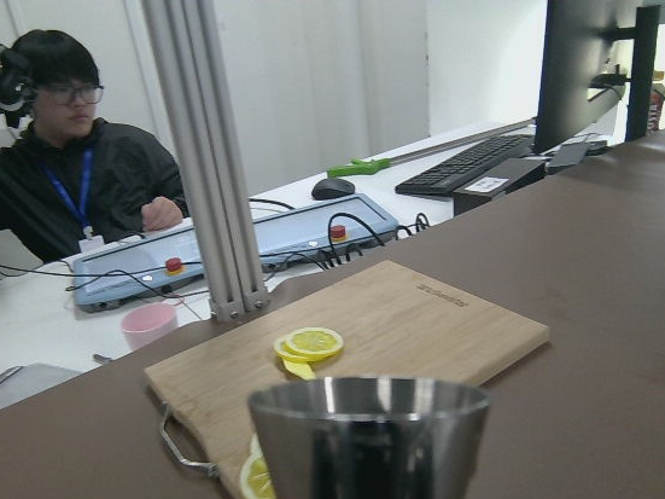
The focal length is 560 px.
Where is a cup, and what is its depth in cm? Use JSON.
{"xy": [371, 456], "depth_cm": 11.8}
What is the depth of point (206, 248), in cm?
62.5
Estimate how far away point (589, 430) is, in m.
0.440
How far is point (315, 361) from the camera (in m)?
0.540
